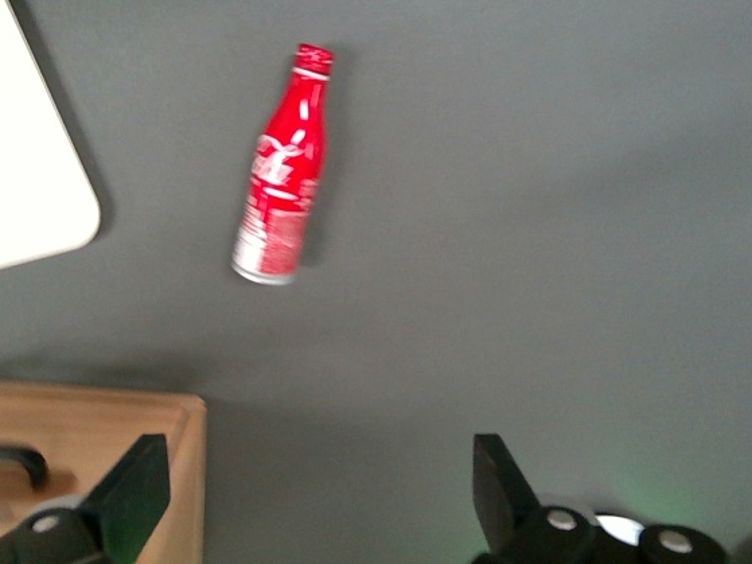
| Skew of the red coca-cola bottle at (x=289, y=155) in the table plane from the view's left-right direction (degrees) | 73 deg |
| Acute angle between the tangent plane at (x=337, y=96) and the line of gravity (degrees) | 90 deg |
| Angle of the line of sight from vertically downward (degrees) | 24 deg |
